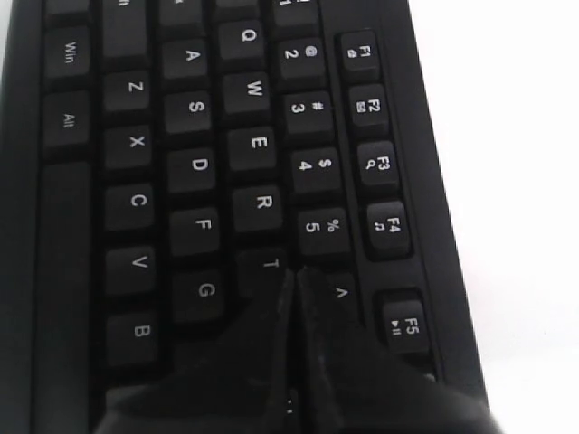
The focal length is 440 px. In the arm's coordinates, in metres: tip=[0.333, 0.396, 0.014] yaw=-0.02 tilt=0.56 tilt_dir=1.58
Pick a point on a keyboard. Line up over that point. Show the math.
Keyboard: pixel (197, 148)
Where the gripper would land: (294, 323)
Offset right in the picture ≈ -0.030 m
Offset up in the picture ≈ 0.051 m
Picture right, in the arm's axes = (cos(yaw), sin(yaw)) = (cos(-0.02), sin(-0.02)) = (1.000, -0.020)
Picture up, in the arm's axes = (-sin(yaw), cos(yaw)) = (0.020, 1.000)
Move = offset right × picture right + offset up × picture up = -0.030 × (1.000, -0.020) + 0.051 × (0.020, 1.000) = (-0.029, 0.052) m
Goal = tip + move = (0.333, 0.396) + (-0.029, 0.052) = (0.304, 0.448) m
Length of the move = √((-0.029)² + 0.052²) = 0.060 m
Lined up before moving (within 0.02 m)? 0.060 ≥ 0.02, so no
